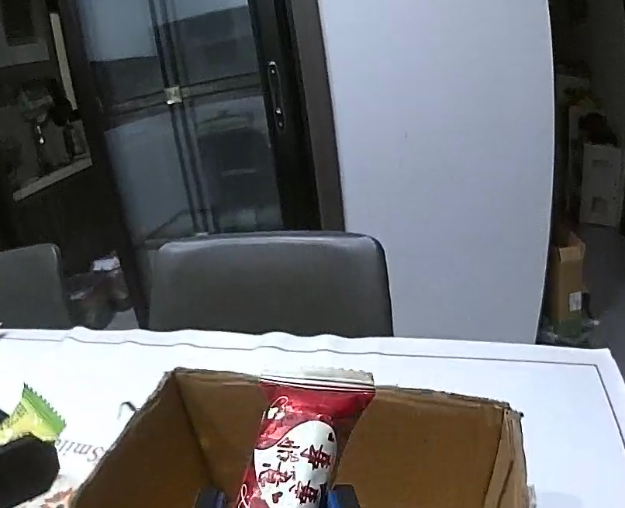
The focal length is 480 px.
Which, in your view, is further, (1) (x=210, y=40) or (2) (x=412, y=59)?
(1) (x=210, y=40)

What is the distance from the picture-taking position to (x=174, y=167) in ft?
5.044

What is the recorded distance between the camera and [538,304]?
1331 millimetres

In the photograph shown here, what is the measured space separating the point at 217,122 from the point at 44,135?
1.960m

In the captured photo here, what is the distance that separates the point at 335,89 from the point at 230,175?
1.532ft

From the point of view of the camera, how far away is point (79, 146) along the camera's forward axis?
3.092 meters

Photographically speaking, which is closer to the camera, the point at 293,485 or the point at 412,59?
the point at 293,485

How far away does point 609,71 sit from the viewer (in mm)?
2768

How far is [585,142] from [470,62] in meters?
2.325

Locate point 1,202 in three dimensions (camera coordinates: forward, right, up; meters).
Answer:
(1.796, -1.343, 0.307)

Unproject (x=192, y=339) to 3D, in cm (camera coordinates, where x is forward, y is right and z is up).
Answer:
(64.8, -16.8, -11.7)

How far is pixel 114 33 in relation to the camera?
137.5 centimetres

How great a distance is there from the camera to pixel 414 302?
1425mm

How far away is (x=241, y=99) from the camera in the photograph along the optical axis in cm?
139.9

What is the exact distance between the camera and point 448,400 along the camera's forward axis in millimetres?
265

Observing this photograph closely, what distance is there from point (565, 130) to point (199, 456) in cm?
352.4

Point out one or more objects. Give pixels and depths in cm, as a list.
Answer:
- red candy packet [302, 463]: 11.1 cm
- open cardboard box [485, 496]: 28.1 cm

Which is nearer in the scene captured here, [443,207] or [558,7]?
[443,207]
